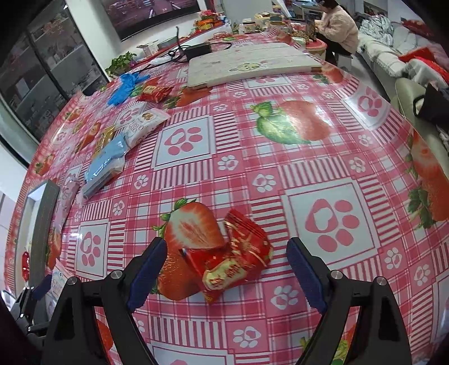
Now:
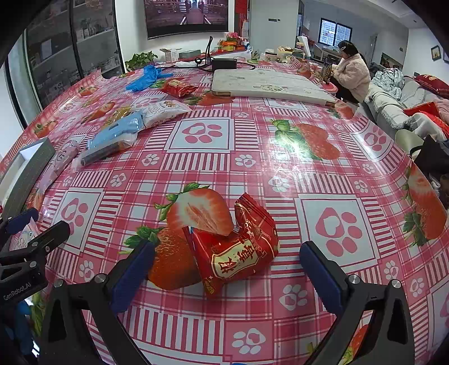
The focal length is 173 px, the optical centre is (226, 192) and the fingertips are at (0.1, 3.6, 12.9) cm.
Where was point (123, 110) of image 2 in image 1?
[108, 131]
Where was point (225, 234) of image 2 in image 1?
[216, 246]
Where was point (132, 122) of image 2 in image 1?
[117, 146]
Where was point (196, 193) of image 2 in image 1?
[185, 209]
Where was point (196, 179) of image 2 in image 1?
[183, 194]
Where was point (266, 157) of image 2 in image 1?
[248, 154]
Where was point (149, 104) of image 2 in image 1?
[131, 119]
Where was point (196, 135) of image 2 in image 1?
[178, 145]
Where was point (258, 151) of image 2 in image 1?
[240, 148]
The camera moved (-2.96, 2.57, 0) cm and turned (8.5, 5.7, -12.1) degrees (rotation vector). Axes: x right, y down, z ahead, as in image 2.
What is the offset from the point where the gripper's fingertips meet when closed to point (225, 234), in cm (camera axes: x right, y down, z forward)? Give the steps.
In image 1: (216, 246)
Lens distortion: small
With the camera's turn undone = (216, 246) rotated by (-8.5, -5.7, 12.1) degrees = (183, 271)
Parallax in x = 183 - 225 = -42 px
Pixels from centre = 183 - 226 = -43 px
Depth = (focal length * move right - pixels from centre * move ahead) / parallax = (173 * (-2.96) - (-43) * 0) / (-42) = (-512.08 - 0) / (-42) = -512.08 / (-42) = 12.2 cm
Right of the camera = (x - centre x) * depth / focal length = (225 - 226) * 12.2 / 173 = -0.1 cm
Down from the camera = (y - centre y) * depth / focal length = (234 - 192) * 12.2 / 173 = 3.0 cm
Offset = (right, down, depth) - fingertips = (-0.1, 3.0, 12.2) - (0.1, 3.6, 12.9) = (-0.2, -0.6, -0.7) cm
Between the fingers? yes
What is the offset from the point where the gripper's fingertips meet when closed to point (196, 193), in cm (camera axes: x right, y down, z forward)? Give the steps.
In image 1: (185, 209)
Lens distortion: small
With the camera's turn undone = (185, 209) rotated by (-8.5, -5.7, 12.1) degrees = (160, 225)
Parallax in x = 160 - 196 = -36 px
Pixels from centre = 160 - 226 = -66 px
Depth = (focal length * move right - pixels from centre * move ahead) / parallax = (173 * (-2.96) - (-66) * 0) / (-36) = (-512.08 - 0) / (-36) = -512.08 / (-36) = 14.2 cm
Right of the camera = (x - centre x) * depth / focal length = (196 - 226) * 14.2 / 173 = -2.5 cm
Down from the camera = (y - centre y) * depth / focal length = (193 - 192) * 14.2 / 173 = 0.1 cm
Offset = (right, down, depth) - fingertips = (-2.5, 0.1, 14.2) - (0.1, 3.6, 12.9) = (-2.6, -3.5, 1.3) cm
Between the fingers? no
